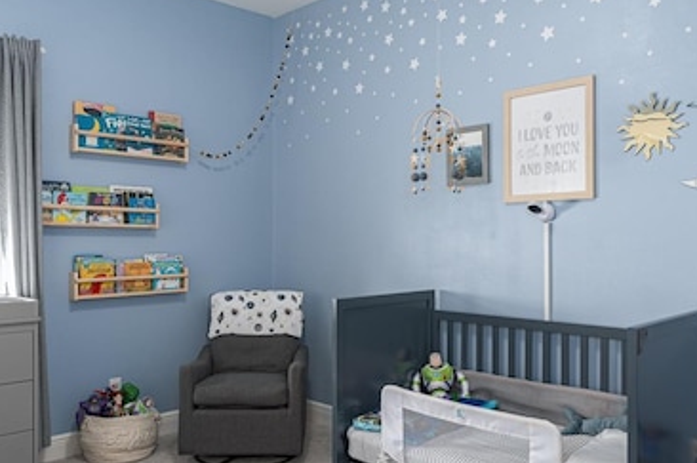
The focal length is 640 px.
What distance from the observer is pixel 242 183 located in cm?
424

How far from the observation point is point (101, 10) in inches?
140

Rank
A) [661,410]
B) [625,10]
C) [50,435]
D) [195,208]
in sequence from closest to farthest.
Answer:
1. [661,410]
2. [625,10]
3. [50,435]
4. [195,208]

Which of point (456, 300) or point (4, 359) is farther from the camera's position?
point (456, 300)

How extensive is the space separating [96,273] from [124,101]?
992mm

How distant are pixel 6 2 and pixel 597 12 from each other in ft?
9.35

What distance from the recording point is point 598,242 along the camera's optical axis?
279 cm

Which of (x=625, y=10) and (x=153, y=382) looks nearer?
(x=625, y=10)

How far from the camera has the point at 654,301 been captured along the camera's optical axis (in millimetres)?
2629

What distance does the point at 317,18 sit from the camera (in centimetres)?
409

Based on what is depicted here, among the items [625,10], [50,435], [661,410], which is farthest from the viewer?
[50,435]

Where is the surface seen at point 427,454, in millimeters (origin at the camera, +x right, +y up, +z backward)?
(315, -888, -2559)

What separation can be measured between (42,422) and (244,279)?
1.48 meters

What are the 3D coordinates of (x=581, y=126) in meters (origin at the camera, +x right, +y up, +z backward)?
(1.03, 0.46, -2.83)

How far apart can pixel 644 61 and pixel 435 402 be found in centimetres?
163

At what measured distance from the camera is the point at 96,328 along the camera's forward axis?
356 cm

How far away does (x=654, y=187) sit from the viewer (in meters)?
2.63

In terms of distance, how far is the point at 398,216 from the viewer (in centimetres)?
362

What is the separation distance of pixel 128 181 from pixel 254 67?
1.20 meters

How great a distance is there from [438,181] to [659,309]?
49.7 inches

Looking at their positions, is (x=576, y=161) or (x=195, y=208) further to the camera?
(x=195, y=208)

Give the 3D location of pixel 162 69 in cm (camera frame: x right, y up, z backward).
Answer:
(-111, 97, -383)

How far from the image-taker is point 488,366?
3.14m
